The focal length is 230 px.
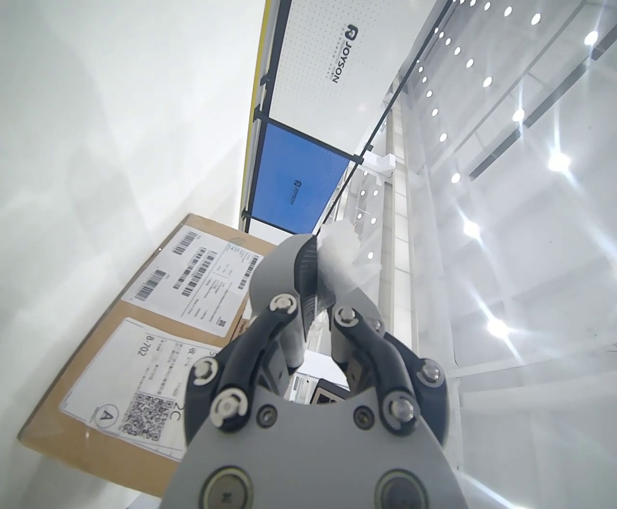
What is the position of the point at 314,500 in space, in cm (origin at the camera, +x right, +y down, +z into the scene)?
(0.0, 5.0, 4.4)

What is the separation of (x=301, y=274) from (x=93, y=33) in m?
0.149

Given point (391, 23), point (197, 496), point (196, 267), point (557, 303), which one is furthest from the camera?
point (557, 303)

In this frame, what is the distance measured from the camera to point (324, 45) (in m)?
1.700

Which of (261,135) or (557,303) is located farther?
(557,303)

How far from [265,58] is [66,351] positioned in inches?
95.31

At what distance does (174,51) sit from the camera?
14.6 centimetres

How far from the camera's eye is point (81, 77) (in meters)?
0.098

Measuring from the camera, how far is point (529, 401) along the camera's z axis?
326.0 centimetres

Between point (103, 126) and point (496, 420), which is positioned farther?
point (496, 420)

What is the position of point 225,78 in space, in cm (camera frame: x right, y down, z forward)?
(-9.2, -18.0, 22.7)

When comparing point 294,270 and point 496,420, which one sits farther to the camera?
point 496,420

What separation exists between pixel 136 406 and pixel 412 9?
2303 millimetres

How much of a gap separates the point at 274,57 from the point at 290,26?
0.251m

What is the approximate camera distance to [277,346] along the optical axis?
3.27 inches

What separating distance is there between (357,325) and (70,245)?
0.564ft

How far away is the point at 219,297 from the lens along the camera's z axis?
0.208 metres

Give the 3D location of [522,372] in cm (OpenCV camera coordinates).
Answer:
(338.7, 193.3, 351.4)

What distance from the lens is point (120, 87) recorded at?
0.121 metres

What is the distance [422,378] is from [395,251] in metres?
6.311

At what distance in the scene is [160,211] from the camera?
21.0 centimetres

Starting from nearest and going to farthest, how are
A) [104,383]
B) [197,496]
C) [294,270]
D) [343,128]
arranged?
[197,496], [294,270], [104,383], [343,128]

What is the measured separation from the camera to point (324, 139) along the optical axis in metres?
2.295
